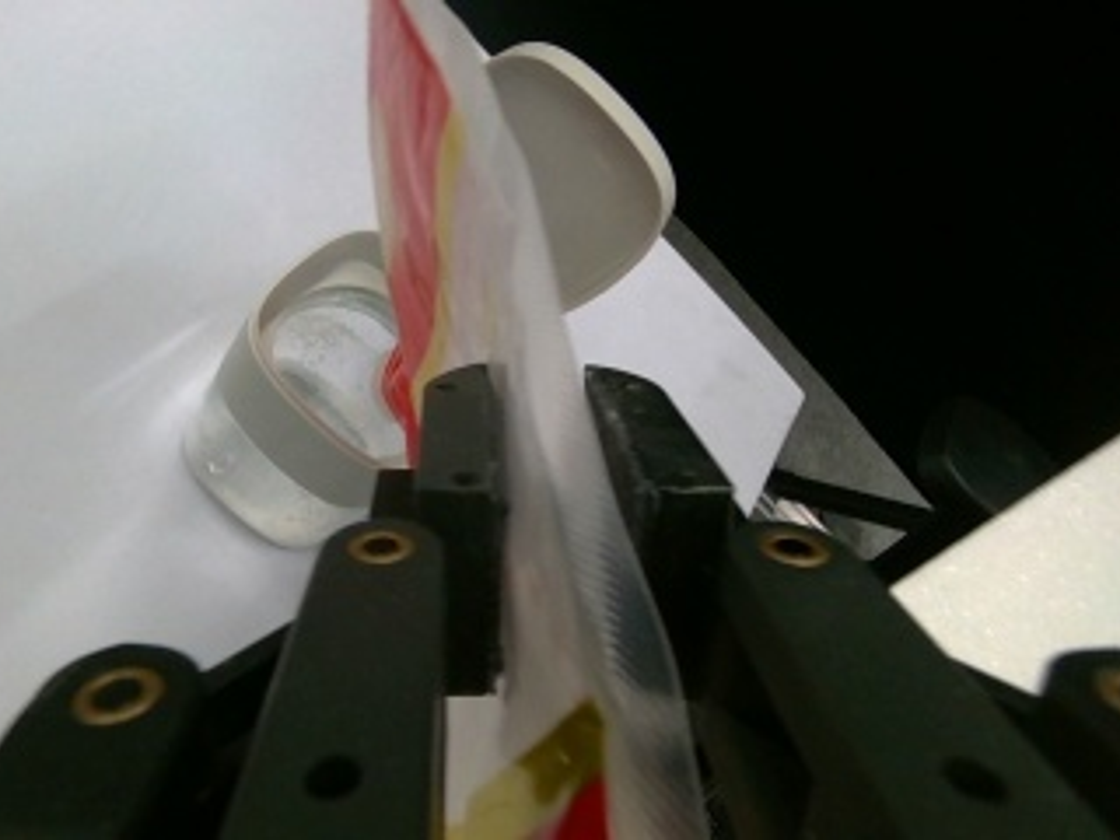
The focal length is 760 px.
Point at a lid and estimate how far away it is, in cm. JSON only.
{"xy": [593, 152], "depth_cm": 21.3}
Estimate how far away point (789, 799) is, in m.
0.065
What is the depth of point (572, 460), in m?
0.089
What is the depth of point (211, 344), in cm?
31.5
